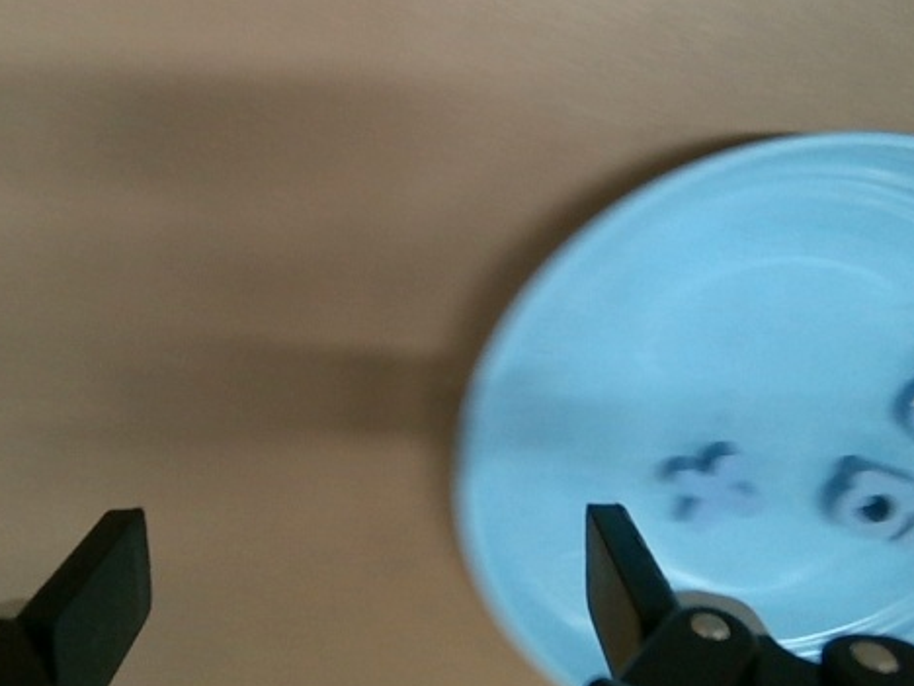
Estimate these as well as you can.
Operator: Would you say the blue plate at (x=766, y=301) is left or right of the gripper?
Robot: right
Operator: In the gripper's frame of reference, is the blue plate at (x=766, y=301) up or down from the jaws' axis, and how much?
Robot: 1.4 in up
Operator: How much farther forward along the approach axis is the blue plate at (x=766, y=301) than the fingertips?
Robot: about 2.4 in
